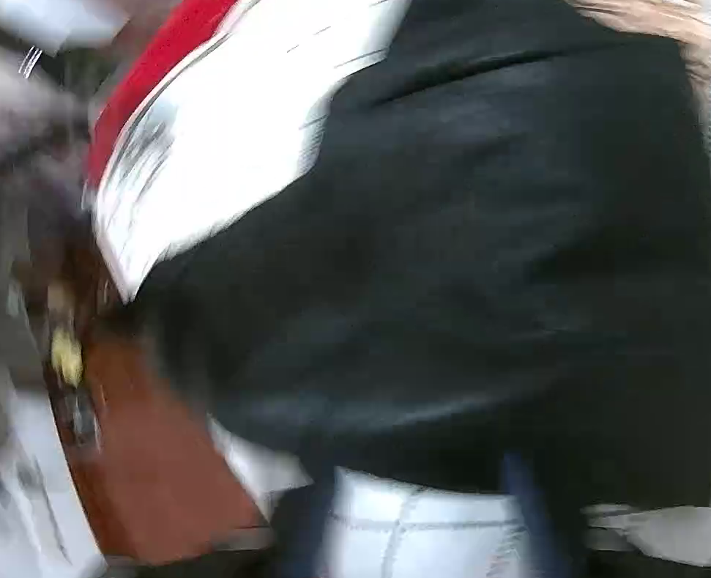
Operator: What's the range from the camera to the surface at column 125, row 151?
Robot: The picture puts the surface at column 125, row 151 at a depth of 41.7 centimetres.
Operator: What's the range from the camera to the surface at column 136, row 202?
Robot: The picture puts the surface at column 136, row 202 at a depth of 37.1 centimetres.
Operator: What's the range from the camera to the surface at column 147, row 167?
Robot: The picture puts the surface at column 147, row 167 at a depth of 37.4 centimetres.
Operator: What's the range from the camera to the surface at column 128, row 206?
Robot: The picture puts the surface at column 128, row 206 at a depth of 38.0 centimetres.
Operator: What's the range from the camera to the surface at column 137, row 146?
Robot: The picture puts the surface at column 137, row 146 at a depth of 40.0 centimetres.
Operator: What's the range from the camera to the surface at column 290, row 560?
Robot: The picture puts the surface at column 290, row 560 at a depth of 7.4 centimetres.
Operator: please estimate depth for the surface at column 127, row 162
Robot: The camera is separated from the surface at column 127, row 162 by 40.6 centimetres.
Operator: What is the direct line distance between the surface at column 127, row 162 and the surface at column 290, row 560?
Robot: Straight-line distance, the surface at column 127, row 162 to the surface at column 290, row 560: 44.1 centimetres.
